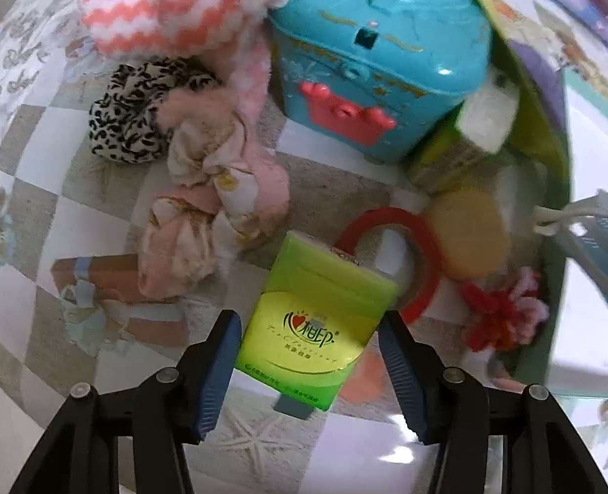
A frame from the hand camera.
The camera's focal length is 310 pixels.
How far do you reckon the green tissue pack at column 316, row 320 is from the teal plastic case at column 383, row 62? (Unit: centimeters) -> 9.0 cm
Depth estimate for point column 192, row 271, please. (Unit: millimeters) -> 126 mm
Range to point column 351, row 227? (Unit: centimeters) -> 14.0 cm
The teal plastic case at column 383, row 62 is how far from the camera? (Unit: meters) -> 0.078 m
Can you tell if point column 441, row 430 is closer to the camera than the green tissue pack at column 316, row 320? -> Yes
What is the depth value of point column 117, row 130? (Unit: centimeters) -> 13.4 cm
